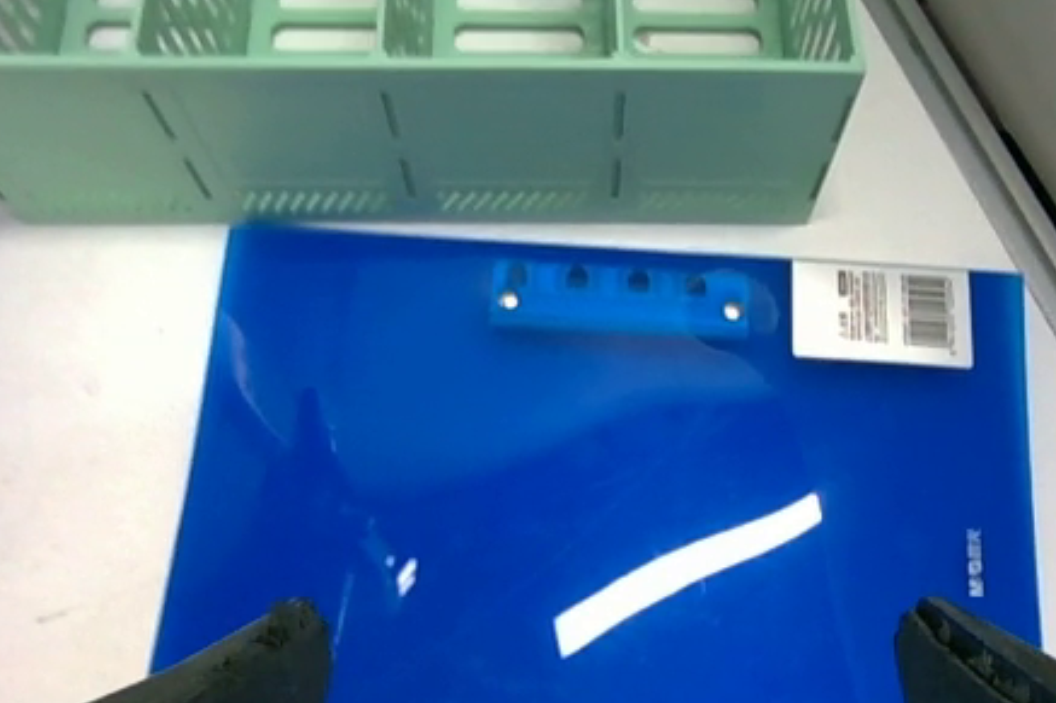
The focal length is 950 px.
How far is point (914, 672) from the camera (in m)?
0.14
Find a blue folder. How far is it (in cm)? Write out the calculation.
Location: (612, 559)
Edges: (177, 545), (1035, 601)
Apparent size = sqrt((1035 - 177)^2 + (601 - 545)^2) = 860 px
Real size ≈ 30.9 cm
Distance = focal length * real size / apparent size = 950 * 30.9 / 860 = 34.1 cm
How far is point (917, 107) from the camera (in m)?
0.42
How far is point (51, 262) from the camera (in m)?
0.37
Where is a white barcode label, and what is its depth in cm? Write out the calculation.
Location: (854, 315)
Edges: (793, 309), (969, 320)
Apparent size = sqrt((969 - 793)^2 + (320 - 309)^2) = 176 px
Real size ≈ 7.0 cm
Distance = focal length * real size / apparent size = 950 * 7.0 / 176 = 37.8 cm
